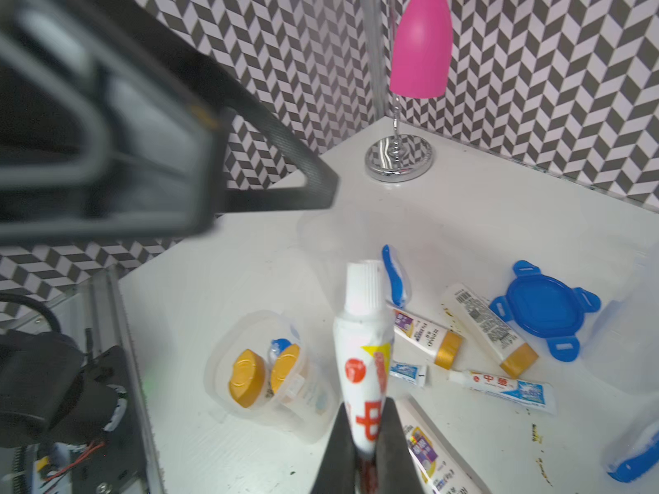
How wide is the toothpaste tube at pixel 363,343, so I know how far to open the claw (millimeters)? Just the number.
14
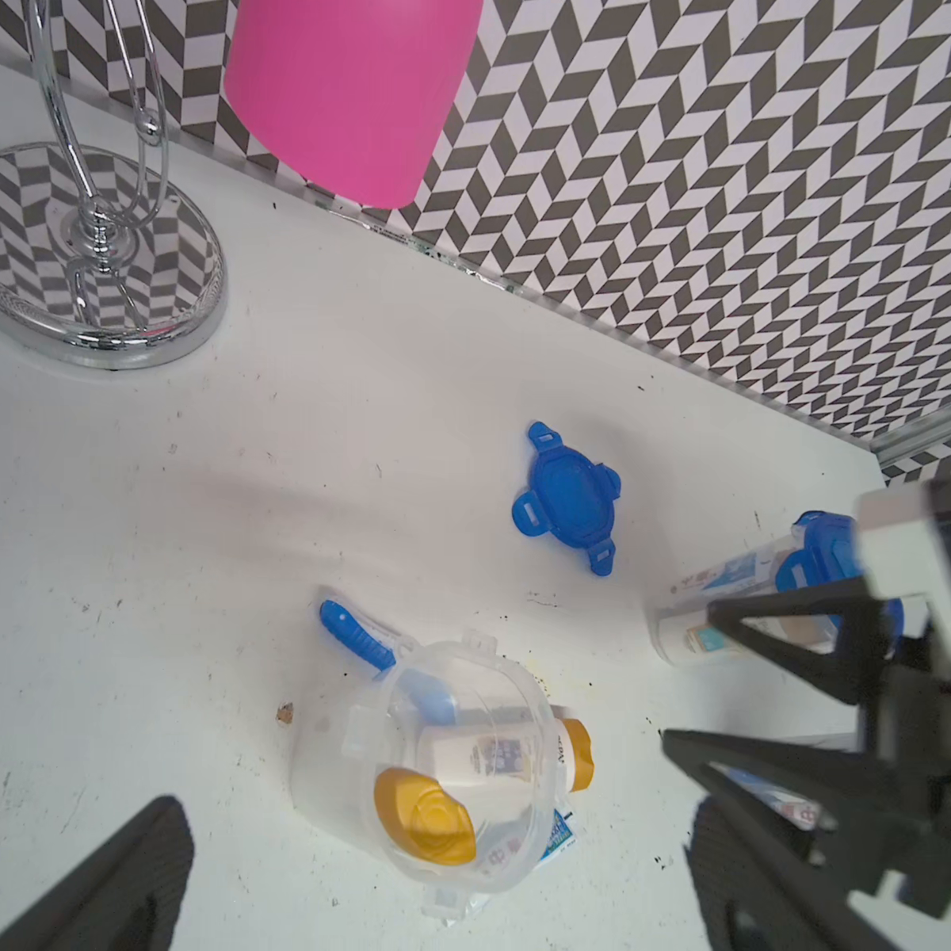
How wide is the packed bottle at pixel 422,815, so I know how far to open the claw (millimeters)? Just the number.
25
